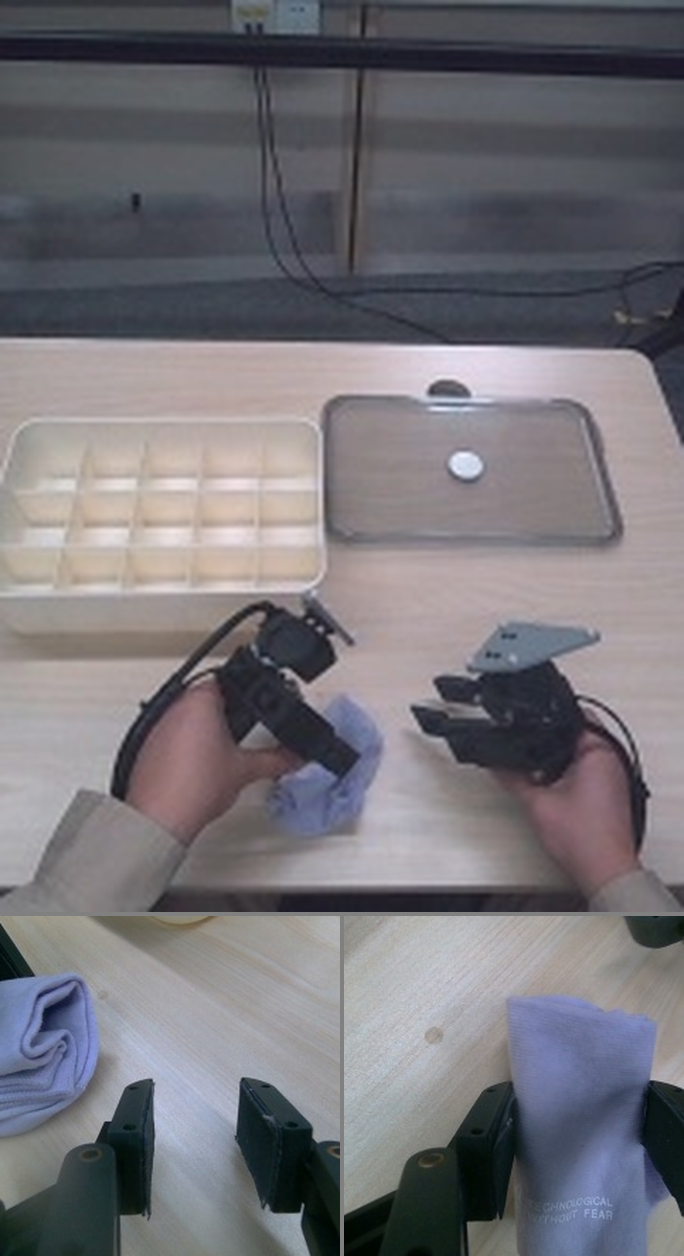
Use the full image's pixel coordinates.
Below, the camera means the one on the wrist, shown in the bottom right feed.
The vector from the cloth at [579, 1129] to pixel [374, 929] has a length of 10cm.
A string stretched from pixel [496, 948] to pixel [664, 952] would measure 8cm.
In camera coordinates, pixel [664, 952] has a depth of 14cm.
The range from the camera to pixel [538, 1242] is 9cm.
